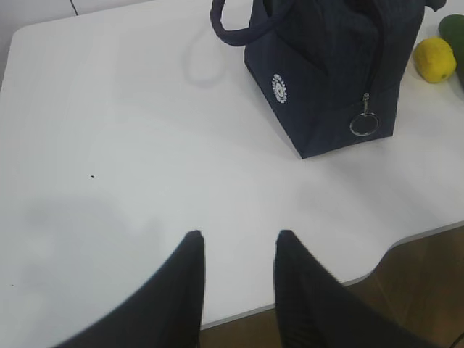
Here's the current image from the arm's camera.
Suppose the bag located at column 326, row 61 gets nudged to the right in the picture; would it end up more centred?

no

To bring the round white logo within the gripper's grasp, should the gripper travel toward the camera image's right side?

yes

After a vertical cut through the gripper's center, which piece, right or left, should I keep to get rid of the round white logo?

left

